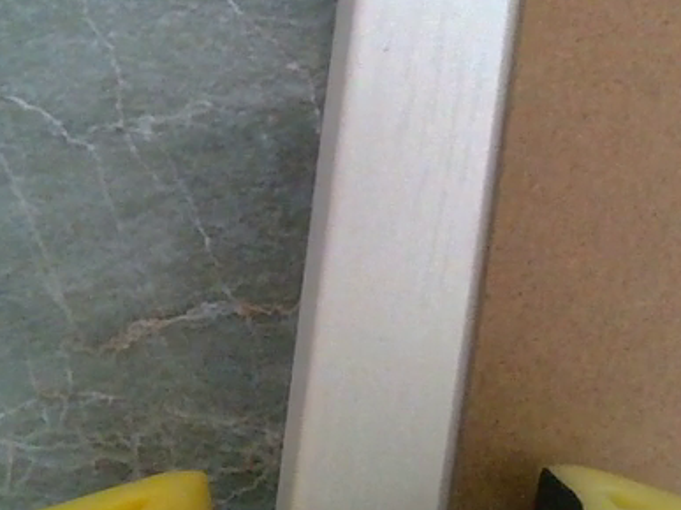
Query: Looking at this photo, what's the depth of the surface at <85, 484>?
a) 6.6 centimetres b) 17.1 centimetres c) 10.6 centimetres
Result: c) 10.6 centimetres
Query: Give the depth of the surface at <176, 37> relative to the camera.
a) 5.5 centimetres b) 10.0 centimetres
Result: b) 10.0 centimetres
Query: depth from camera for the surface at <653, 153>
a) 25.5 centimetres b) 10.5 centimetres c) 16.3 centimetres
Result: b) 10.5 centimetres
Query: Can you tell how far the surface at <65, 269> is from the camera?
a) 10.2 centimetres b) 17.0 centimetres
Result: a) 10.2 centimetres
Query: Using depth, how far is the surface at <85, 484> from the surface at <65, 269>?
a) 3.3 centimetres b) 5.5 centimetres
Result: a) 3.3 centimetres
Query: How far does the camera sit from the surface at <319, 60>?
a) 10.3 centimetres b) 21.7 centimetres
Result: a) 10.3 centimetres
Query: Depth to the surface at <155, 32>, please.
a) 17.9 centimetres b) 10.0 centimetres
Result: b) 10.0 centimetres
